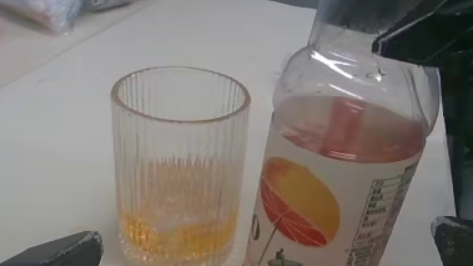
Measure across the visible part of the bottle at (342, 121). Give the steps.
Physical span: about 5.7 cm
Opposite edges: (274, 96), (421, 151)
Span in the image = sqrt((421 - 274)^2 + (151 - 96)^2) = 157 px
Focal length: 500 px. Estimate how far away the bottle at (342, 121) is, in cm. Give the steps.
Depth = focal length * physical span / span in the image = 500 * 5.7 / 157 = 18.2 cm
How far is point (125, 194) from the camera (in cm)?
24.9
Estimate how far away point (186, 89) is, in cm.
27.2
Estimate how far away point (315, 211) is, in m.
0.189
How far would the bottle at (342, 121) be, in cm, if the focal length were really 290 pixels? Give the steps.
Depth = focal length * physical span / span in the image = 290 * 5.7 / 157 = 10.5 cm
